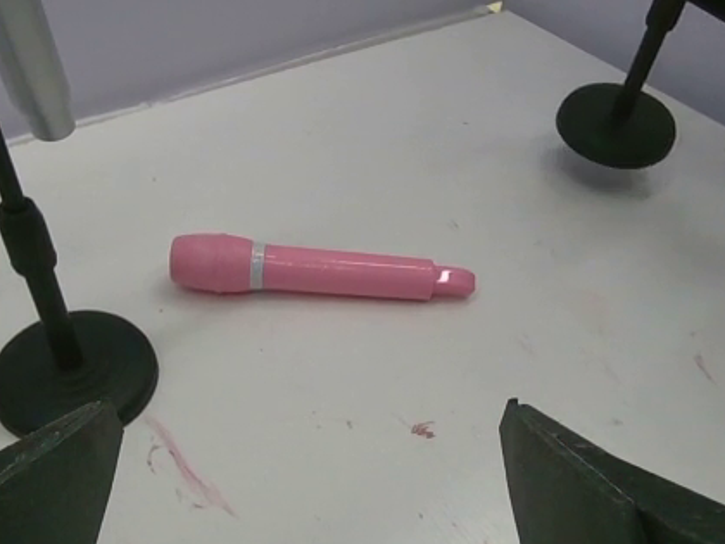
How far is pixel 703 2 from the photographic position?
536mm

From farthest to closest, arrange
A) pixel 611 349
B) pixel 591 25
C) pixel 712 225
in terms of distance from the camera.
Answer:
1. pixel 591 25
2. pixel 712 225
3. pixel 611 349

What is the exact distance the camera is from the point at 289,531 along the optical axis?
389 millimetres

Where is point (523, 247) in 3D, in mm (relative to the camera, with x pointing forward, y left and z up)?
(605, -142, 20)

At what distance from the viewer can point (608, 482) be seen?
0.10 metres

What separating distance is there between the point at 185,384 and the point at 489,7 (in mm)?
757

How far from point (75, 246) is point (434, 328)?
0.30m

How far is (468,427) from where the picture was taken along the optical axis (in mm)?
457

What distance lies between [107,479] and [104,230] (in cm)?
46.9

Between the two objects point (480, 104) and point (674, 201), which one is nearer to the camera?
point (674, 201)

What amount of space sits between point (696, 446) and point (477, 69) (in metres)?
0.54

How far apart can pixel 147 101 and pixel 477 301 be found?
42.6 cm

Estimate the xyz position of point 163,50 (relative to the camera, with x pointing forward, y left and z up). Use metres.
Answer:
(0.723, 0.210, 0.230)

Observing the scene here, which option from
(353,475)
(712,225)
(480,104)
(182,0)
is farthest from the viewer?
(480,104)

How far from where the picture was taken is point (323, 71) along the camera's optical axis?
0.81m

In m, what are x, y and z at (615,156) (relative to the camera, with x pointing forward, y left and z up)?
(0.638, -0.231, 0.105)

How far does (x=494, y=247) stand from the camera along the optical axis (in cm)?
60.2

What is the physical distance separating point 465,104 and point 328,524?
0.53 metres

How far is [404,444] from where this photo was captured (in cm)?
44.2

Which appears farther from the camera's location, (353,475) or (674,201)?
(674,201)

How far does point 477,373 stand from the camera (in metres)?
0.49

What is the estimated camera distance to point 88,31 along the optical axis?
0.66m
